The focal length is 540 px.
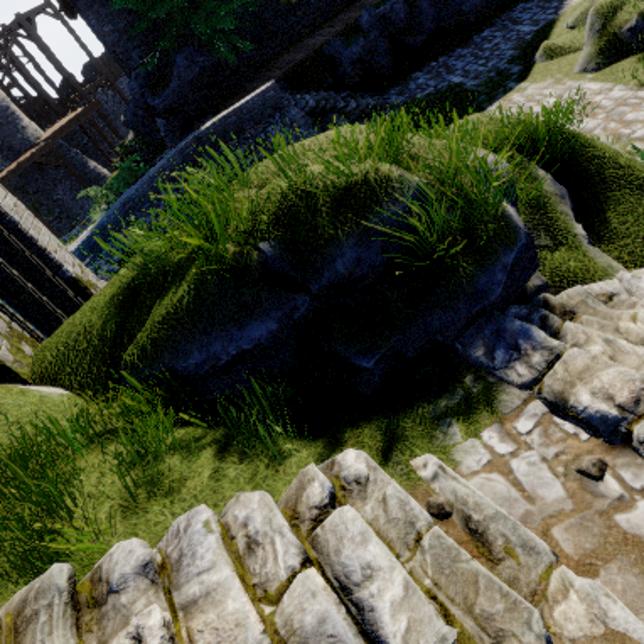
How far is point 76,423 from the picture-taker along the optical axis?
4383 mm

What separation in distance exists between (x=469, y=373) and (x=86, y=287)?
24.8ft

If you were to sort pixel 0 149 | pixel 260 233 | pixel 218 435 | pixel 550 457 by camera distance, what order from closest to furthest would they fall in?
pixel 550 457
pixel 218 435
pixel 260 233
pixel 0 149

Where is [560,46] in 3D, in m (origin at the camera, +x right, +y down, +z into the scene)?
(6.20, -7.18, 13.16)

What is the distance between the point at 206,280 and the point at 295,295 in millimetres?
831

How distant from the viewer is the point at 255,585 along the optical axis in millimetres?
3003

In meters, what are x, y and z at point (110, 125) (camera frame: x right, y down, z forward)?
(-16.22, -15.30, 41.67)

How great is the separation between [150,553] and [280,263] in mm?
2414

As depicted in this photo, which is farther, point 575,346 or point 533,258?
point 533,258

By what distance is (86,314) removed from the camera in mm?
6302

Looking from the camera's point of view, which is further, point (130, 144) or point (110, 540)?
point (130, 144)

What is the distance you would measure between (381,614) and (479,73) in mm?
15901

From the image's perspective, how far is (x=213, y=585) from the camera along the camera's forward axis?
292cm

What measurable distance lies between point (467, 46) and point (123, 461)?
17.8m

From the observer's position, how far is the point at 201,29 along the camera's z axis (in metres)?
19.0

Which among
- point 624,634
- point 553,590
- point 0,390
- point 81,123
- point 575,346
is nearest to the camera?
point 624,634

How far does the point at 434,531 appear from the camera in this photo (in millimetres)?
3094

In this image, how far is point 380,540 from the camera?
3.03 m

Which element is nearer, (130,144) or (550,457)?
(550,457)

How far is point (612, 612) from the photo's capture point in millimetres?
2559

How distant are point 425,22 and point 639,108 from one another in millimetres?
11399

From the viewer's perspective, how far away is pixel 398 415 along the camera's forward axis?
4.18 meters

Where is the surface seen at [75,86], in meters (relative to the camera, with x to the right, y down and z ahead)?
(-18.13, -17.49, 39.80)
